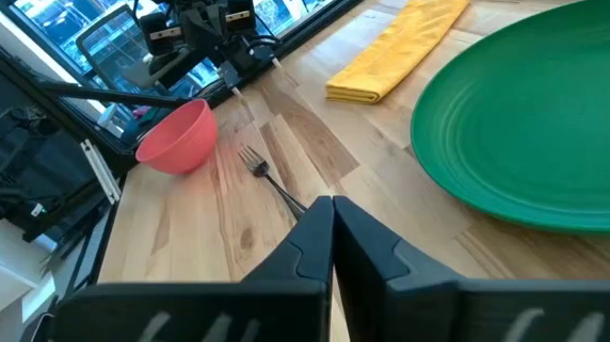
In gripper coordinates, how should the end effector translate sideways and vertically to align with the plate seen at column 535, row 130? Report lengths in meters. right 0.194 m, then down 0.032 m
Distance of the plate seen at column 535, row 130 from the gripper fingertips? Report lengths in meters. 0.275 m
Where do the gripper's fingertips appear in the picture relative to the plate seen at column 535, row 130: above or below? below
